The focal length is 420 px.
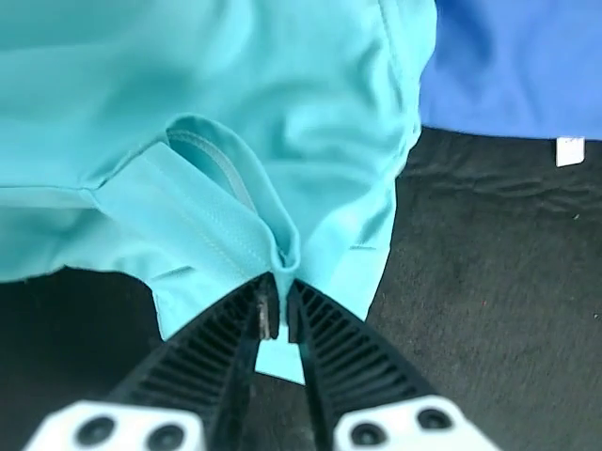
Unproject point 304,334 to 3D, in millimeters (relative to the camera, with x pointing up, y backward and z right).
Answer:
(-27, -107, -2)

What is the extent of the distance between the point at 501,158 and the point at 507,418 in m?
0.173

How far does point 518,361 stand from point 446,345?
4.9cm

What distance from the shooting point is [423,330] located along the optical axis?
26.7cm

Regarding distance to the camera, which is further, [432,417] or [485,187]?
[485,187]

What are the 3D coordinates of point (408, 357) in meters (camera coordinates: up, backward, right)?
(-0.084, -0.270, 0.061)

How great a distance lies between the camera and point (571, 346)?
0.272 meters

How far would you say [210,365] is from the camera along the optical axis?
94mm

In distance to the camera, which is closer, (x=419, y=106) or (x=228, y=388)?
(x=228, y=388)

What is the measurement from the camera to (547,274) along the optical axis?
0.856ft

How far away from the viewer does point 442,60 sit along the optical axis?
211 millimetres

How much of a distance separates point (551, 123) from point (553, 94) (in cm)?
1.5

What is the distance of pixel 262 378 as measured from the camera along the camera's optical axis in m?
0.271

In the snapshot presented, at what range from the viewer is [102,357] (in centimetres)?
26.7

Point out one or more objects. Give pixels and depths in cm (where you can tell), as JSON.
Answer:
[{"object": "blue shirt", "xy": [517, 66], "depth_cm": 21.1}, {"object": "teal shirt", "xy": [189, 104]}]

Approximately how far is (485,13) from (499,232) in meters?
0.120

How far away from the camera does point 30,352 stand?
266mm

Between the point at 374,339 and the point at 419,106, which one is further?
the point at 419,106
